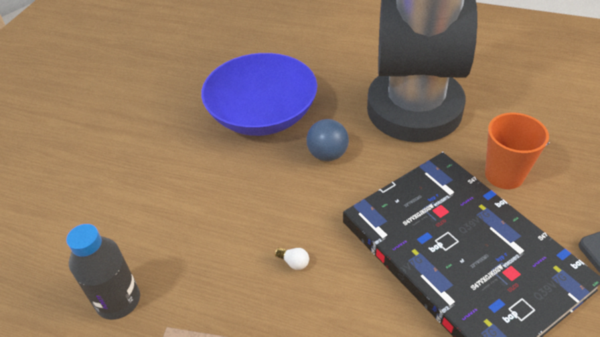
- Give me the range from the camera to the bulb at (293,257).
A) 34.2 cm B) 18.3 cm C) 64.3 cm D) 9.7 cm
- C
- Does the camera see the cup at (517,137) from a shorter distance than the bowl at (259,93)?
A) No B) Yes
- B
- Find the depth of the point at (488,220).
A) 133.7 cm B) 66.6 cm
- B
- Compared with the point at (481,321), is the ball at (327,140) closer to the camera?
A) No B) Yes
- A
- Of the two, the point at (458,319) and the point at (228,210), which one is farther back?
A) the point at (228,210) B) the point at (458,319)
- A
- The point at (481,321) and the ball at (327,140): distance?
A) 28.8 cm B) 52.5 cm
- A
